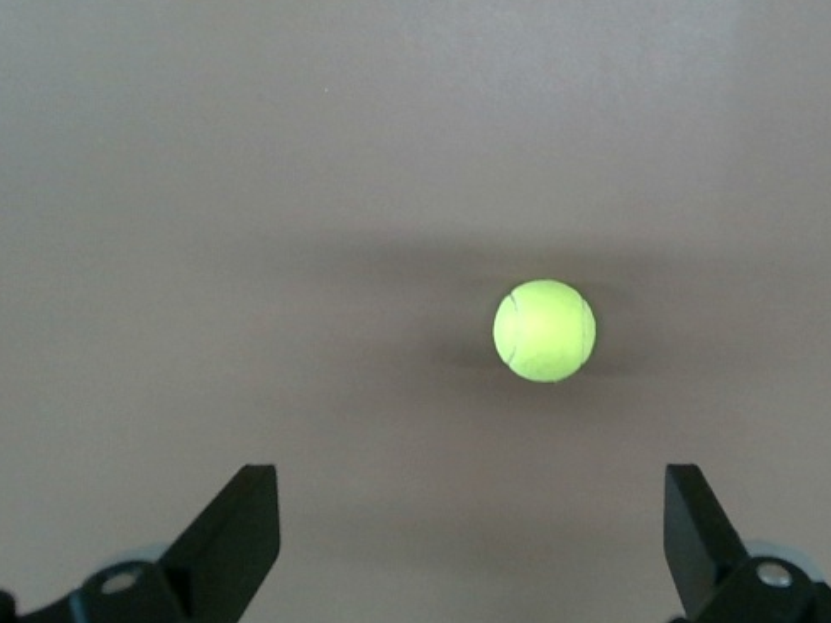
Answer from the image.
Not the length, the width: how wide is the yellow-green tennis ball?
65 mm or so.
